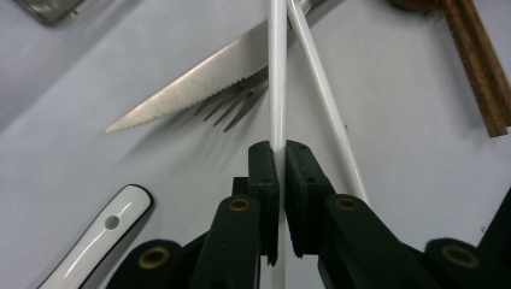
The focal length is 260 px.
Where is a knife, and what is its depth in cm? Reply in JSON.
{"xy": [240, 59], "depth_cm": 13.8}
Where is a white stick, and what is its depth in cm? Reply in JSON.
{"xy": [299, 28], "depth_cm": 11.5}
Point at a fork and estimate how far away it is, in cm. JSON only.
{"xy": [245, 92], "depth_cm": 14.9}
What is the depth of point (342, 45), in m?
0.162
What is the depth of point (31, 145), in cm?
13.6
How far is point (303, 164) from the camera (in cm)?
8.6
